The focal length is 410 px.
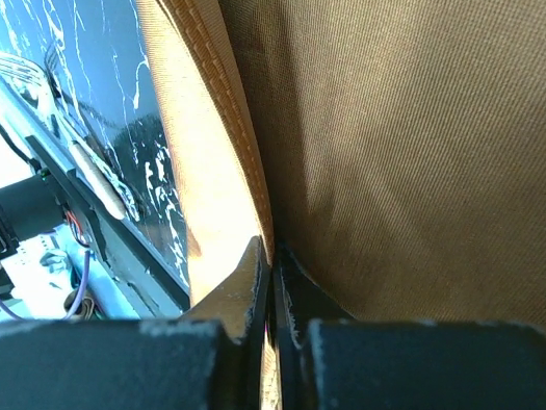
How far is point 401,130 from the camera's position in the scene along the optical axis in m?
0.087

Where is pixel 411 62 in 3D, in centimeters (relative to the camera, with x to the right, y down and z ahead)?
(2.7, -2.8, 7.9)

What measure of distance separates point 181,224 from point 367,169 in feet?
0.495

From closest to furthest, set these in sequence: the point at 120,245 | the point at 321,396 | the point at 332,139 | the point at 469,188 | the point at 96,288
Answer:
the point at 321,396 → the point at 469,188 → the point at 332,139 → the point at 120,245 → the point at 96,288

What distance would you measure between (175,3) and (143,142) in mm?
132

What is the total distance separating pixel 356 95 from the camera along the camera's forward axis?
92 mm

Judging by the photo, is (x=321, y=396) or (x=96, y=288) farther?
(x=96, y=288)

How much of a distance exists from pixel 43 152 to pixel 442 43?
19.82 inches

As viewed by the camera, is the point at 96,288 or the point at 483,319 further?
the point at 96,288

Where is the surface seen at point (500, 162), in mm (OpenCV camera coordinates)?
(42, -8, 74)

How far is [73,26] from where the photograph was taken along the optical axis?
226 mm

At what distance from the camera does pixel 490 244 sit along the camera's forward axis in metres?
0.083

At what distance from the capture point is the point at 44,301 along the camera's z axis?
854 millimetres

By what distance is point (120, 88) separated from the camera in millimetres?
212

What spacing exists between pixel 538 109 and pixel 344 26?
0.042 meters

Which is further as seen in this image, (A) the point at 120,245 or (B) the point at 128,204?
(A) the point at 120,245

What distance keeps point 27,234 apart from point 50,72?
208mm

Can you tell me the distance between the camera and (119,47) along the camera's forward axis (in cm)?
19.0

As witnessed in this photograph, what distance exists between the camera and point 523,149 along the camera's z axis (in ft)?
0.230

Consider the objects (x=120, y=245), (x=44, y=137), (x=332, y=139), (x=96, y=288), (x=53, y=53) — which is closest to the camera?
(x=332, y=139)

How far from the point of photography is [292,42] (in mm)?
100

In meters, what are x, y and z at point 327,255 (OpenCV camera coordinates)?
(0.016, 0.015, 0.124)

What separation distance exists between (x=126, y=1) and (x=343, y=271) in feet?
0.454
